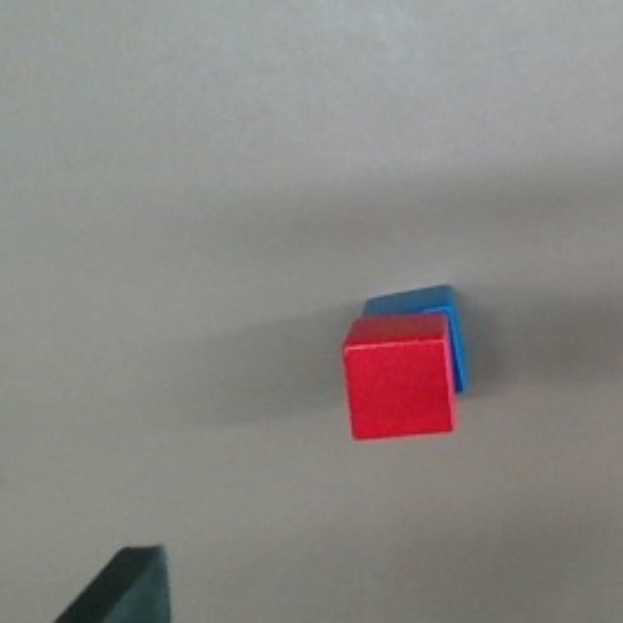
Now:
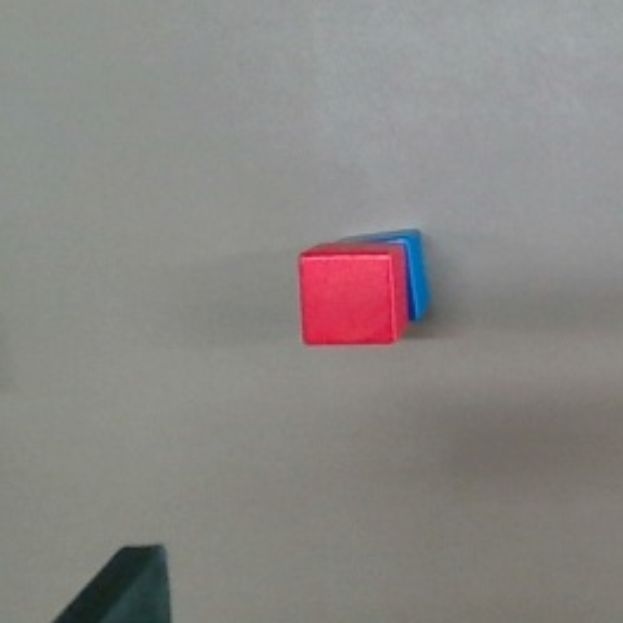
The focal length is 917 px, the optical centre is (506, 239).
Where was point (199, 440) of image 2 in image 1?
[222, 523]
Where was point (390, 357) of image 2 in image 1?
hidden
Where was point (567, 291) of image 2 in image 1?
[611, 339]
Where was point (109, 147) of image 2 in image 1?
[96, 216]
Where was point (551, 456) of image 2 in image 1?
[600, 509]
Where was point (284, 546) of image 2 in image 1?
out of view
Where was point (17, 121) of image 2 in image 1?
out of view
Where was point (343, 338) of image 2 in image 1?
[397, 430]
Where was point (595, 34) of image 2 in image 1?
out of view
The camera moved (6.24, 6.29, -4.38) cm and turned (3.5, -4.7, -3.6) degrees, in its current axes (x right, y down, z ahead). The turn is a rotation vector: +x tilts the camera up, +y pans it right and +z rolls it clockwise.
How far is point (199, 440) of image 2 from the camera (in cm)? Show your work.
Same point in image 1: (222, 523)
Lens distortion: small
Corrected for the turn = (222, 523) rotated by (-3.5, 4.7, 3.6) degrees = (279, 562)
Parallax in y = 562 − 440 = 122 px
Pixels from centre = 562 − 239 = 323 px
Depth = (focal length × move down − pixels from centre × move ahead) / parallax = (917 × 6.29 − 323 × (-4.38)) / 122 = (5767.93 − (-1414.74)) / 122 = 7182.67 / 122 = 58.9 cm
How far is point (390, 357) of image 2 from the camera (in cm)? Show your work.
Same point in image 1: hidden, so can't triangulate
Depth ≈ 57.5 cm
